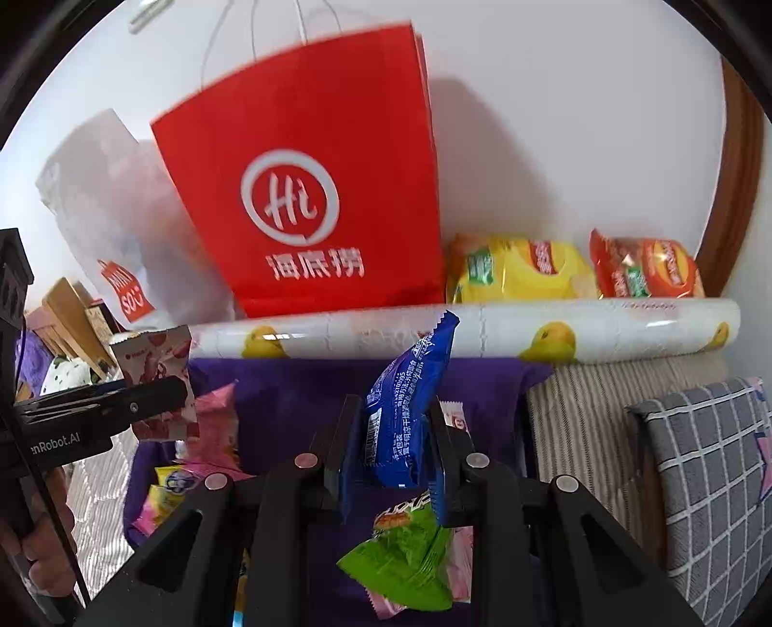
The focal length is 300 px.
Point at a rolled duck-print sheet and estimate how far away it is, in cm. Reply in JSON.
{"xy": [483, 333], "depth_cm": 22.0}
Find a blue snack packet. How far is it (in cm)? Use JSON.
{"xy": [406, 410], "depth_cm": 9.1}
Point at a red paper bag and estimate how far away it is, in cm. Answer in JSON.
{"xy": [309, 184], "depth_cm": 19.3}
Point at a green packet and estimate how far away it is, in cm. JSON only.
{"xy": [410, 550], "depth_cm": 11.3}
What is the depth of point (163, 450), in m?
0.204
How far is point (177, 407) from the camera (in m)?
0.136
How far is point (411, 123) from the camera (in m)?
0.158
